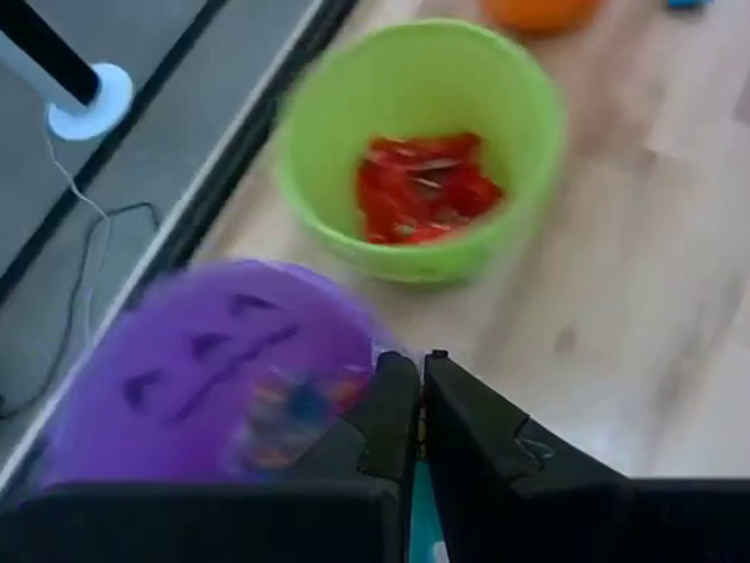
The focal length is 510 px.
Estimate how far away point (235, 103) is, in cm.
151.2
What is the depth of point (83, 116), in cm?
159.6
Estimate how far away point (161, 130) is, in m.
1.54
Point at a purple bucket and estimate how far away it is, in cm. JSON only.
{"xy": [238, 322], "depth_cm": 29.2}
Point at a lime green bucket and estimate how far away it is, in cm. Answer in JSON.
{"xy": [433, 77], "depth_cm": 31.9}
